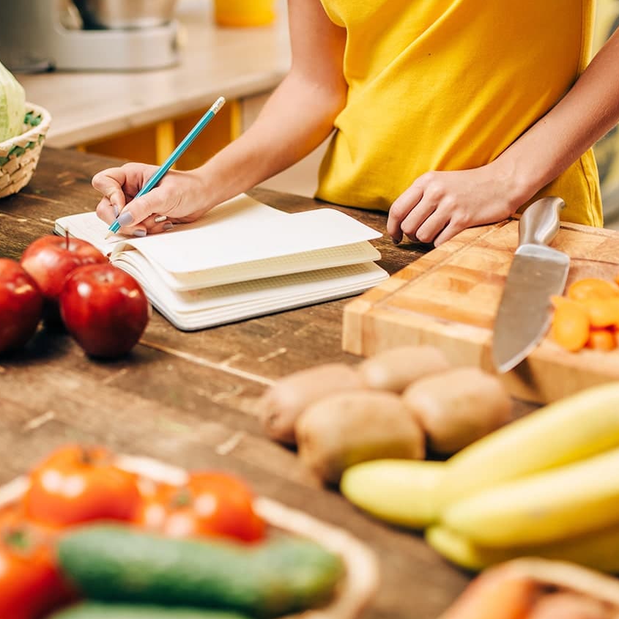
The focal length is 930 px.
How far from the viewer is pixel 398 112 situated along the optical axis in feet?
4.45

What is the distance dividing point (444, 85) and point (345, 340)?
53 cm

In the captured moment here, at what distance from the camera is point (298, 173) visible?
2454mm

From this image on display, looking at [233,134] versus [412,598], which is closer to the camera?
[412,598]

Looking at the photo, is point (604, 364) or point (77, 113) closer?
point (604, 364)

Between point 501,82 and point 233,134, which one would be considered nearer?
point 501,82

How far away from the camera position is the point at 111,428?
796 mm

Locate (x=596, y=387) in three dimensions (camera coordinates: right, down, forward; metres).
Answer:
(0.25, 0.07, 0.82)

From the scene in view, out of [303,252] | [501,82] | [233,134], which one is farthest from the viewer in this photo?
[233,134]

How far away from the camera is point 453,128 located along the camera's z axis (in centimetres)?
132

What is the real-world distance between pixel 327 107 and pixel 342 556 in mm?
1026

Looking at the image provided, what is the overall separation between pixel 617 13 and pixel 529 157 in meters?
2.32

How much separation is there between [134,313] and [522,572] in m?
0.50

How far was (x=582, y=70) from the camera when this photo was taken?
1.32 m

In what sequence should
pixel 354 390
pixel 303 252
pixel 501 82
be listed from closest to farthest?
pixel 354 390
pixel 303 252
pixel 501 82

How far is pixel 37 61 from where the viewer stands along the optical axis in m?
2.38

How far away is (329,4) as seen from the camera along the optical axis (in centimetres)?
132

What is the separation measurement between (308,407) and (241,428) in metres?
0.08

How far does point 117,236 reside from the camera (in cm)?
121

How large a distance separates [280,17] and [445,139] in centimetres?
209

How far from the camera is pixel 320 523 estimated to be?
26.4 inches

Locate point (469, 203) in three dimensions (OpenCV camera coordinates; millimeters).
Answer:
(203, -135, 1173)

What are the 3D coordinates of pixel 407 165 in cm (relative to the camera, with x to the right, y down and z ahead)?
(15, -22, 139)
